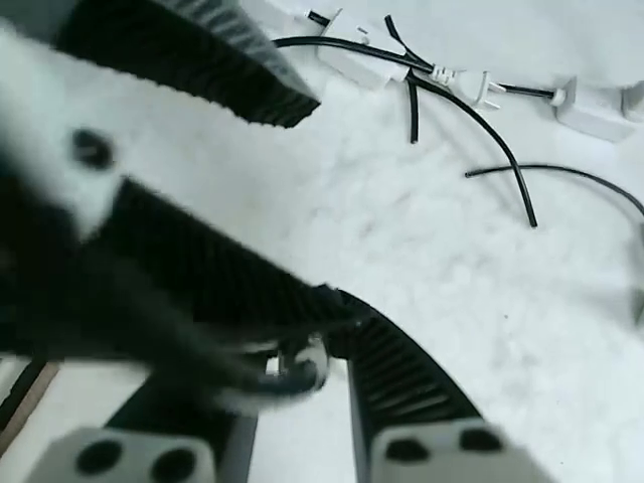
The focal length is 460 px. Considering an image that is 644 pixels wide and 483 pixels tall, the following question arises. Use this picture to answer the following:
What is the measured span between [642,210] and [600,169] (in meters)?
0.036

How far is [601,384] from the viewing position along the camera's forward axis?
253 mm

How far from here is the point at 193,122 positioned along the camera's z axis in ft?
0.902

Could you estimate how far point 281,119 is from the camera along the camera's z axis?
0.103 metres

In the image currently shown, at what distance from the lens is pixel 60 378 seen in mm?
219

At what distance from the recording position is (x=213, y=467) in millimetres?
72

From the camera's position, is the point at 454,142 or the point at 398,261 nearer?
the point at 398,261

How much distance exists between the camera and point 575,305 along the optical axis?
0.266 m

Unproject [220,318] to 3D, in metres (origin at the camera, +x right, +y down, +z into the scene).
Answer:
(-0.018, 0.015, 0.084)

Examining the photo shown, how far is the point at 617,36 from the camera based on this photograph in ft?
1.126

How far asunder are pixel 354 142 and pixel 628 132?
178 mm

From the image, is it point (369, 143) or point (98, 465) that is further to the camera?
point (369, 143)

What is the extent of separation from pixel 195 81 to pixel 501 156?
247mm

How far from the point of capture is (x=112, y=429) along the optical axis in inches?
2.98

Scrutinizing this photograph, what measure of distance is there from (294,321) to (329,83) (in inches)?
9.21

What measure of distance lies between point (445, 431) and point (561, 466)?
0.208 meters

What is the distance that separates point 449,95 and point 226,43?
24.4 cm

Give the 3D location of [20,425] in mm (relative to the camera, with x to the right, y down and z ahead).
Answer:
(-136, 87, 209)

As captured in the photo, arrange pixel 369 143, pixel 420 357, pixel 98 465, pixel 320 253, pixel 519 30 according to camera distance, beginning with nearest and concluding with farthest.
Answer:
pixel 98 465 < pixel 420 357 < pixel 320 253 < pixel 369 143 < pixel 519 30

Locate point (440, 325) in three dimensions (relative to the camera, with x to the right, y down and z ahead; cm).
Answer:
(6.8, 4.9, 25.2)

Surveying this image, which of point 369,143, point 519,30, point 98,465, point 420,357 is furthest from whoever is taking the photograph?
point 519,30

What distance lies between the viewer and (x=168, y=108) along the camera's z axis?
276 millimetres
